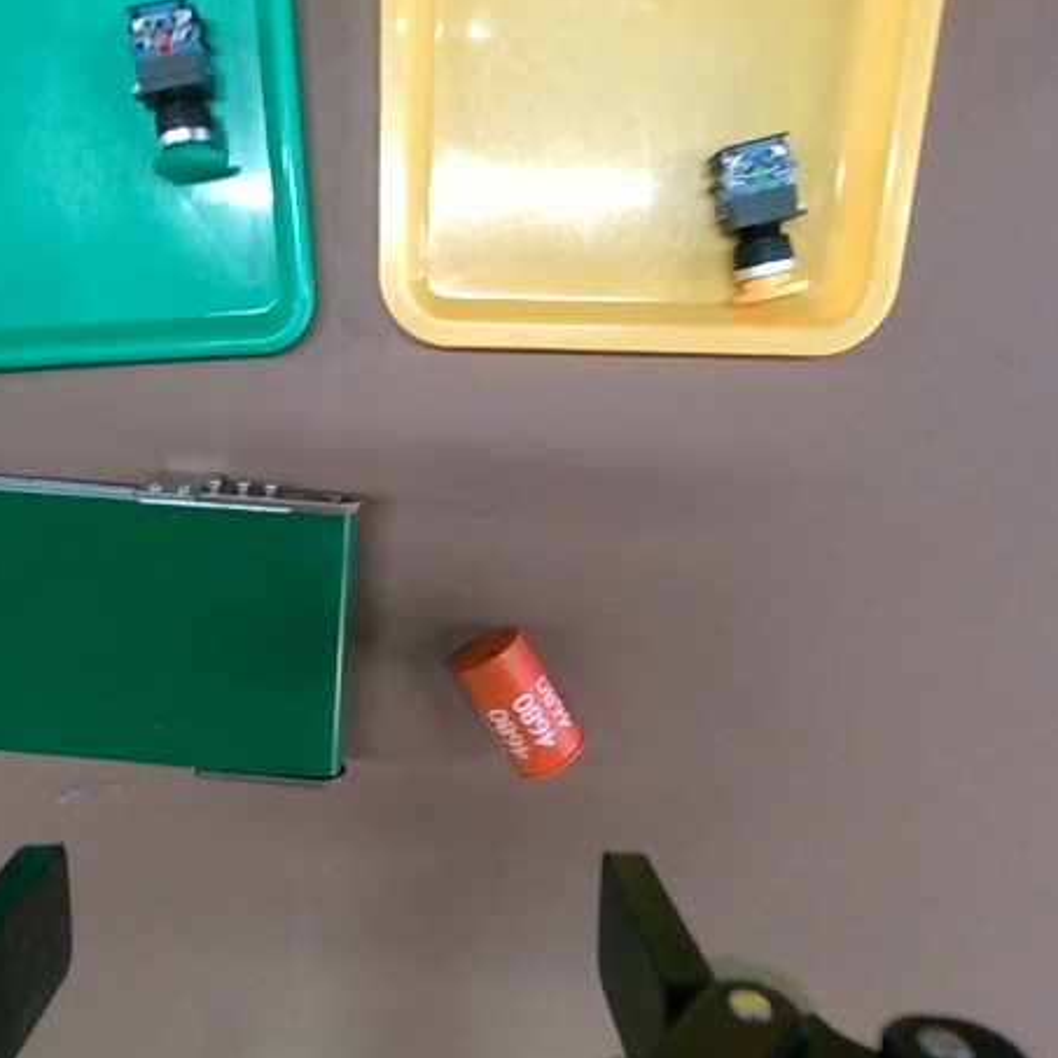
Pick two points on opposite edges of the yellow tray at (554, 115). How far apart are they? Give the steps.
Physical size ≈ 26.6 cm
Edge pixels: (381, 168), (914, 168)
Size in pixels = 914 - 381 = 533 px
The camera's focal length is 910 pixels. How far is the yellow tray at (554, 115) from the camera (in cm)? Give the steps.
Distance = focal length × physical size / size in pixels = 910 × 26.6 / 533 = 45.4 cm
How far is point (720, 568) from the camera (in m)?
0.53
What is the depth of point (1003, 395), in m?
0.50
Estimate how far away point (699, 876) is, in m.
0.58
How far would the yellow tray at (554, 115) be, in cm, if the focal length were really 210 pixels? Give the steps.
Distance = focal length × physical size / size in pixels = 210 × 26.6 / 533 = 10.5 cm
